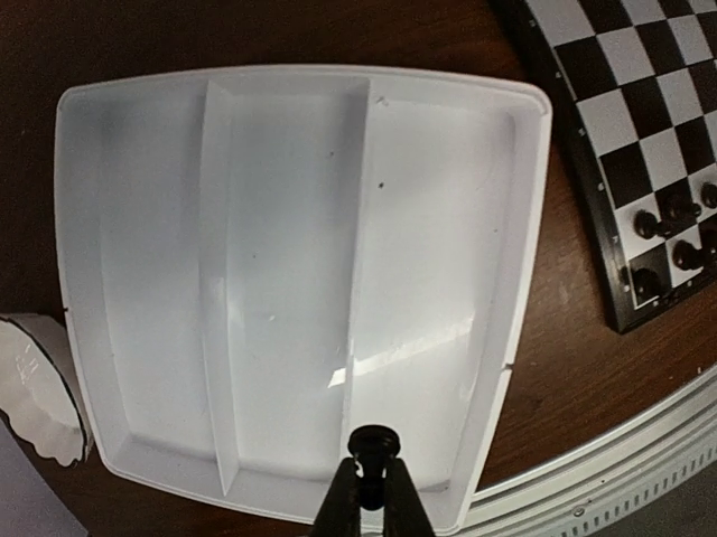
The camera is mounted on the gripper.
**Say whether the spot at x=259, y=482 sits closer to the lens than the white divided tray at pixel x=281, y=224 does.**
no

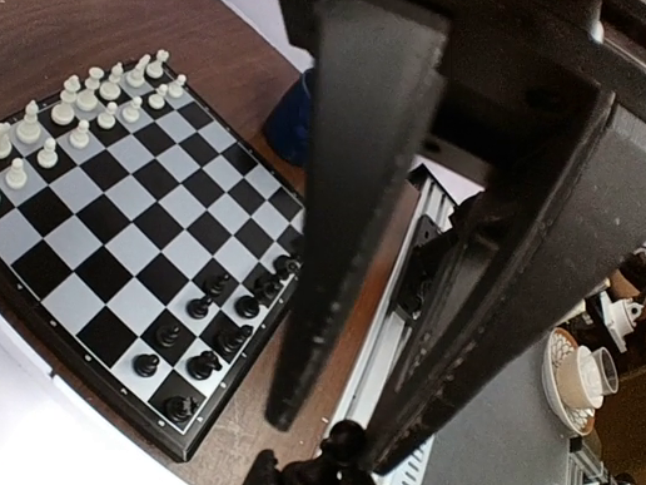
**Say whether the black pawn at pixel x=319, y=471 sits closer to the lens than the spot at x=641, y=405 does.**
yes

